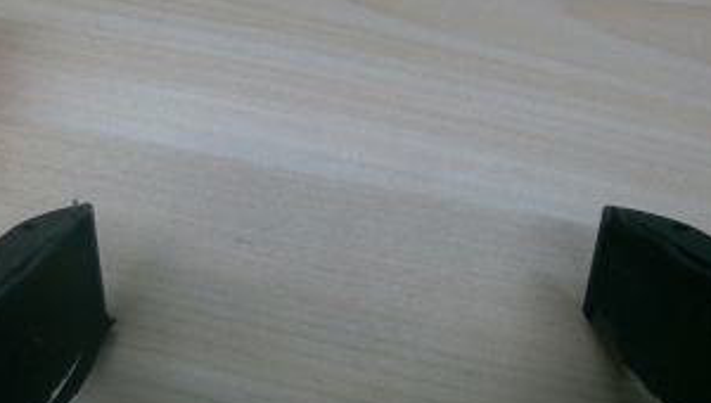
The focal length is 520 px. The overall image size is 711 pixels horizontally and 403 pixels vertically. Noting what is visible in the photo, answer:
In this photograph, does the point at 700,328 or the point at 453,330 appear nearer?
the point at 700,328

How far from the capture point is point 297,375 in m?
0.092

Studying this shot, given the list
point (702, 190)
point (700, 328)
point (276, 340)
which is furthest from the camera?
point (702, 190)

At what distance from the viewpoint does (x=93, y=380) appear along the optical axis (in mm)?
88

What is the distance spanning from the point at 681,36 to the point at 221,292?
130mm

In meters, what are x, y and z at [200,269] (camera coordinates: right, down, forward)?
(-0.031, 0.013, 0.099)

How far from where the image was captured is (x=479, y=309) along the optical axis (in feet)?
0.333

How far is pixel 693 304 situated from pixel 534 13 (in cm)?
9.2

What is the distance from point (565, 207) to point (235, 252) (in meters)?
0.069

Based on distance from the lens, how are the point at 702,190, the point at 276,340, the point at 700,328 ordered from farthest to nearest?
the point at 702,190
the point at 276,340
the point at 700,328

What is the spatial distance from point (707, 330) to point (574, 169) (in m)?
0.054

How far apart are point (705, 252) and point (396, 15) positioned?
9.0 cm

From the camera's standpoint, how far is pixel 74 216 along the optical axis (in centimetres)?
7.2

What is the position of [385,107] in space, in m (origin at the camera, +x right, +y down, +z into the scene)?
(0.007, -0.022, 0.121)

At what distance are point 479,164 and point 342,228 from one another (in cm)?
3.4

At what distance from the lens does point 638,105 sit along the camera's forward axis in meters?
0.128

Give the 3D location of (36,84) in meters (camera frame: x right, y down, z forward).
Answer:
(-0.076, -0.028, 0.114)

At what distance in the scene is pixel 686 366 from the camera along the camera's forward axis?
0.074 meters

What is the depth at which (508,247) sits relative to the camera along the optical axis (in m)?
0.108

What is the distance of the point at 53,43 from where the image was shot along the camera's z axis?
0.120 metres

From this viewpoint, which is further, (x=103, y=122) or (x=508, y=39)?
(x=508, y=39)

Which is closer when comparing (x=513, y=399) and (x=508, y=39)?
(x=513, y=399)

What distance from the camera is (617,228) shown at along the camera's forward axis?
3.27 inches
